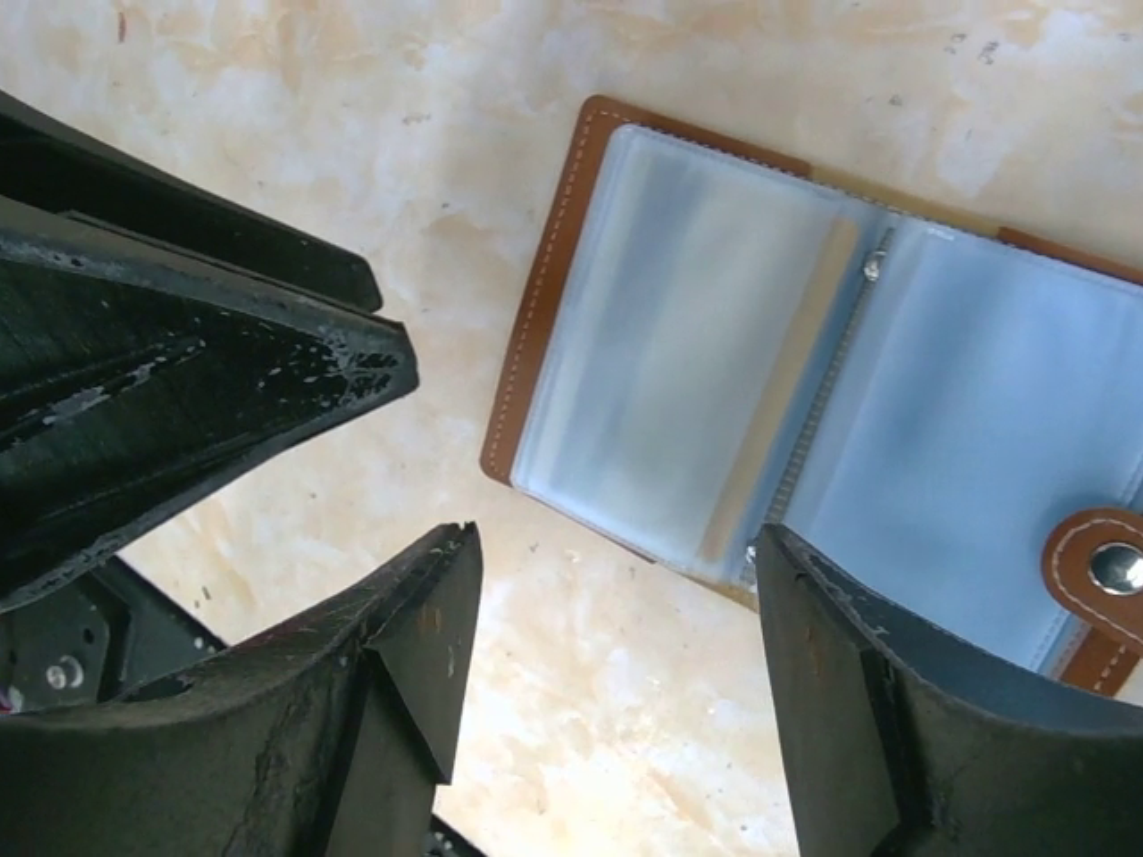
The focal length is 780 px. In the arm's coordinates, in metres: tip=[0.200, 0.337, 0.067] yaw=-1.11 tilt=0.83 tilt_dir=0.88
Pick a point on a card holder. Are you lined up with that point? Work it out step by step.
Card holder: pixel (824, 365)
Spot straight below the gripper: (685, 497)
Error right in the picture ≈ 0.033 m
Error up in the picture ≈ 0.033 m
Picture right, in the arm's axes = (cos(yaw), sin(yaw)) = (cos(-1.11), sin(-1.11)) = (0.445, -0.896)
Picture up, in the arm's axes = (-sin(yaw), cos(yaw)) = (0.896, 0.445)
Move = error right × picture right + error up × picture up = 0.033 × (0.445, -0.896) + 0.033 × (0.896, 0.445) = (0.044, -0.015) m
New position = tip + move = (0.200, 0.337) + (0.044, -0.015) = (0.244, 0.322) m
Length of the move = √(0.044² + (-0.015)²) = 0.046 m
Lined up (within 0.02 m)? 0.046 ≥ 0.02, so no
